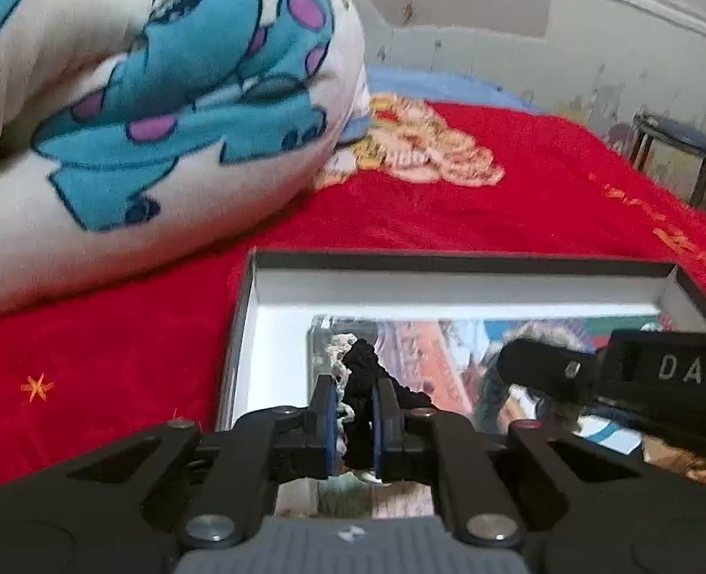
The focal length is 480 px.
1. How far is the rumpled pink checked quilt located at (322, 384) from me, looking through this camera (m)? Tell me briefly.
I can't see the rumpled pink checked quilt here.
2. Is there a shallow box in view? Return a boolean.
True
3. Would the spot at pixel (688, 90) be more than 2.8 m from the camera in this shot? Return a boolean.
False
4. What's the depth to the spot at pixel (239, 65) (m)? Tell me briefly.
Close to 0.303 m.
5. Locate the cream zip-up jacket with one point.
The camera can't see the cream zip-up jacket from here.
